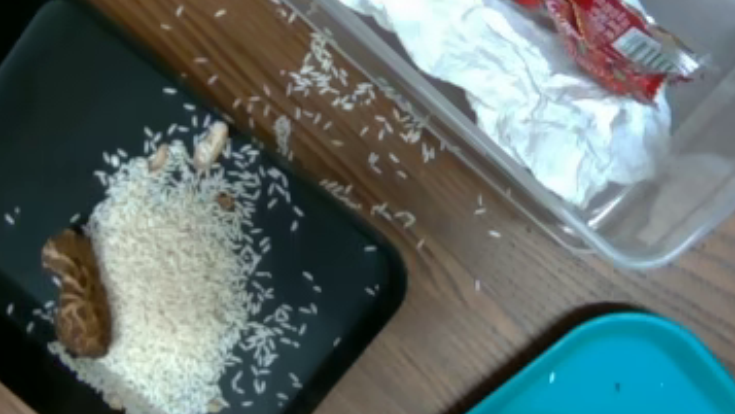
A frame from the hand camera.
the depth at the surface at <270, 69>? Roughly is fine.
~37 centimeters

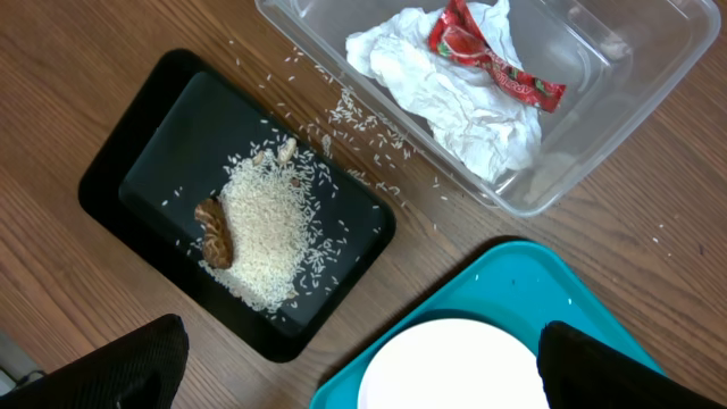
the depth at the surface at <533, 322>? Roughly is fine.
~36 centimeters

